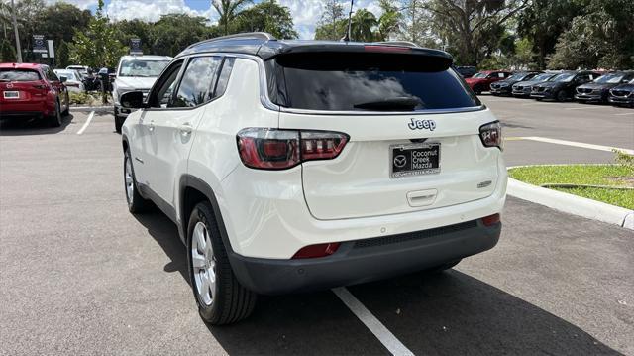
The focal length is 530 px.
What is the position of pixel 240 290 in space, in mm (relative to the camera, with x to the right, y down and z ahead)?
(-470, 685, 3215)

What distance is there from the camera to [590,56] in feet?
120

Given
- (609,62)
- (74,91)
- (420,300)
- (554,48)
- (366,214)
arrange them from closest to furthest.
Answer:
(366,214), (420,300), (74,91), (609,62), (554,48)

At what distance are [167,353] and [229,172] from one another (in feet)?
3.83

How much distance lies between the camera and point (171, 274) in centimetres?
432

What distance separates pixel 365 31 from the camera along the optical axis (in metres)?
58.2

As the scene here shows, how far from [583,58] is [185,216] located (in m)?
39.5

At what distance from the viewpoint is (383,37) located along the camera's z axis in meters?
55.4

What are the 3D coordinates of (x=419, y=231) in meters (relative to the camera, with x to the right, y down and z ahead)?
(0.61, 0.32, 3.12)

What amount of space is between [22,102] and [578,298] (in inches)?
530

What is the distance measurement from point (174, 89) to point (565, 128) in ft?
47.0

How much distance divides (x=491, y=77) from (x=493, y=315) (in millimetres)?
32447

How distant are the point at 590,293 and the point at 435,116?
2055 mm

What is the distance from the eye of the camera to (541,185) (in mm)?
6941

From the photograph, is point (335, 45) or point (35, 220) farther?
point (35, 220)

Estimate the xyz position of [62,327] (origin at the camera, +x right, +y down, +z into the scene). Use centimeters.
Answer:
(-165, 97, 341)

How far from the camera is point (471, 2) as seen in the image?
4491 centimetres

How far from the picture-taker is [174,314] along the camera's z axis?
3619 millimetres

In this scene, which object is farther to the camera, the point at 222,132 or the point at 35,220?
the point at 35,220

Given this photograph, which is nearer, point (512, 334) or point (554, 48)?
point (512, 334)

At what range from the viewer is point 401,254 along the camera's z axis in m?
3.04

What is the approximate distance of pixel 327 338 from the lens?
10.8ft

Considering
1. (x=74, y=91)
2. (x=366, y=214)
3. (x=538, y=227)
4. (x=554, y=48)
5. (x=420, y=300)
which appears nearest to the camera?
(x=366, y=214)
